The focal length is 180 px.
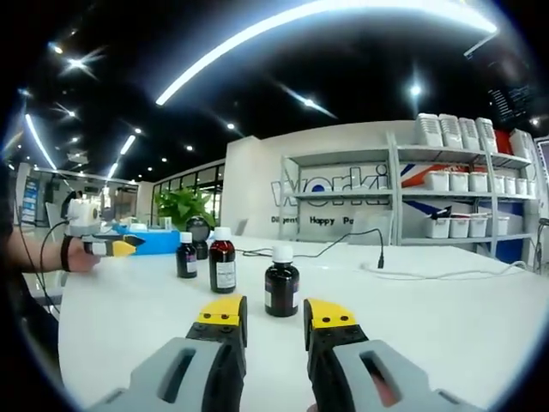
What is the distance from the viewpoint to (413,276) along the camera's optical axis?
0.331 m

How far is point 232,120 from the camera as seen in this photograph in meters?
3.128

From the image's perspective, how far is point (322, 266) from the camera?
1.686 feet

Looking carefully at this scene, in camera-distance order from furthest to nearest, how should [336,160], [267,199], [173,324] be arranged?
[267,199]
[336,160]
[173,324]

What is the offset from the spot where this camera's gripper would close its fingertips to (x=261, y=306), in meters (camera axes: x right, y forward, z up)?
(-0.042, 0.119, -0.088)

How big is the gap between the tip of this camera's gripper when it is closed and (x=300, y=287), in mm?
231

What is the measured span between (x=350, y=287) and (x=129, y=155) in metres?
6.353

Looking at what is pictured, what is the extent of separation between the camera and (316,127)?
297.2cm

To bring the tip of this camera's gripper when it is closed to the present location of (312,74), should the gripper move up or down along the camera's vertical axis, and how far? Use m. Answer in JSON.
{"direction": "up", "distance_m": 1.896}

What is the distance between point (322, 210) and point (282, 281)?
2657mm

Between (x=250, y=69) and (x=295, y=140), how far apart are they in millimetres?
1577

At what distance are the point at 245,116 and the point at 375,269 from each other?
3.339 m

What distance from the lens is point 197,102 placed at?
2.482 meters

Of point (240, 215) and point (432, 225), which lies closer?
point (432, 225)

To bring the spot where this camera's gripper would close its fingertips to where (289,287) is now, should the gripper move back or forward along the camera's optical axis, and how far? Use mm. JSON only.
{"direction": "forward", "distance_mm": 93}

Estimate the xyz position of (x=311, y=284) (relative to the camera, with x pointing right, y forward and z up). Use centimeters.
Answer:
(6.3, 35.4, -15.1)

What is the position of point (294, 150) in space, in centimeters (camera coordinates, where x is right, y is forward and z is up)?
(23.3, 312.6, 110.0)

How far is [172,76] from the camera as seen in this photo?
1701 mm

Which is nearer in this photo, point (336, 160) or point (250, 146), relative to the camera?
point (336, 160)

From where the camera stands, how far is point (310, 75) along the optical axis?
76.06 inches

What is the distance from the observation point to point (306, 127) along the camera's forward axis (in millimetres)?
3046

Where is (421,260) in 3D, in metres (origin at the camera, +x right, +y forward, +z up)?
(0.488, 0.480, -0.169)

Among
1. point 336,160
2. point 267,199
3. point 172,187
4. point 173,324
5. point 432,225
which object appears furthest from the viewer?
point 172,187

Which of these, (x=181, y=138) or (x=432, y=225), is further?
(x=181, y=138)

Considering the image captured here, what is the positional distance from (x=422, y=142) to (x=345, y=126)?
1.343m

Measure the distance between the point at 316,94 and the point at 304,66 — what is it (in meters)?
0.606

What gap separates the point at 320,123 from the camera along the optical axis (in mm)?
2935
